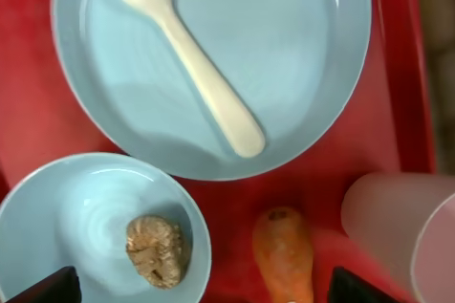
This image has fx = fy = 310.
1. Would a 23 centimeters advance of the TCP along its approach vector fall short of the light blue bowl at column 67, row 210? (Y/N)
N
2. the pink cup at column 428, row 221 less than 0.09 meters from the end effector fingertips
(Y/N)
N
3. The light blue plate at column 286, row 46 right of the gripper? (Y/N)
Y
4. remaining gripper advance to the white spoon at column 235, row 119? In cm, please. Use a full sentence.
Ignoring sideways offset, the white spoon at column 235, row 119 is ahead of the fingertips along the approach axis by 12.9 centimeters.
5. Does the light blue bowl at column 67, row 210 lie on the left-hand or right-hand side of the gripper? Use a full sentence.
To line up with the light blue bowl at column 67, row 210, the gripper must shift left.
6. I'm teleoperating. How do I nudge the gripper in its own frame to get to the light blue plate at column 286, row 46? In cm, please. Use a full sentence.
Shift 5.2 centimeters to the right, 5.8 centimeters up and 14.5 centimeters forward.
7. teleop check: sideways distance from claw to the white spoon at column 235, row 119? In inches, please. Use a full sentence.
The side offset from the fingertips to the white spoon at column 235, row 119 works out to 0.8 inches to the right.
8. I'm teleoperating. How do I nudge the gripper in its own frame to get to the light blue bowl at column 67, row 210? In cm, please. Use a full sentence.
Move 9.3 centimeters to the left, 4.2 centimeters down and 10.5 centimeters forward.
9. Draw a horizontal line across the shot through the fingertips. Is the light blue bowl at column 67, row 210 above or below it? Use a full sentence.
In the shot, the light blue bowl at column 67, row 210 is above the fingertips.
